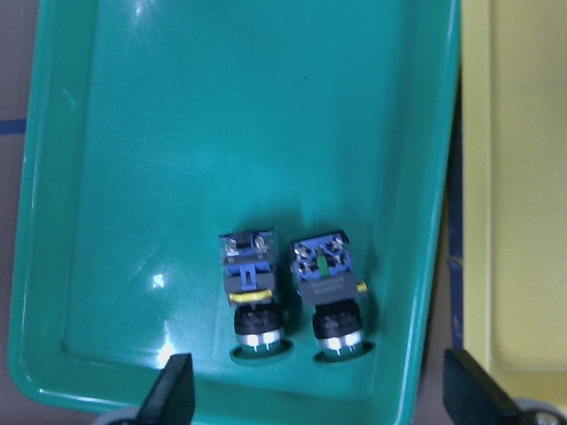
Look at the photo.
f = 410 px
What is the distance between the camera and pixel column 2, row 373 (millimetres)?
Looks like 302 millimetres.
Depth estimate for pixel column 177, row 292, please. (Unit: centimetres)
About 29.3 centimetres.
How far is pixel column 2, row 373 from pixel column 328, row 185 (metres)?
Around 0.276 metres, point to point.
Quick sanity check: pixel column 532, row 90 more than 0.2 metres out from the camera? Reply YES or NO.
YES
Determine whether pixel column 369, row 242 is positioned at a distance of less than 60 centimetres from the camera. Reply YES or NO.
YES
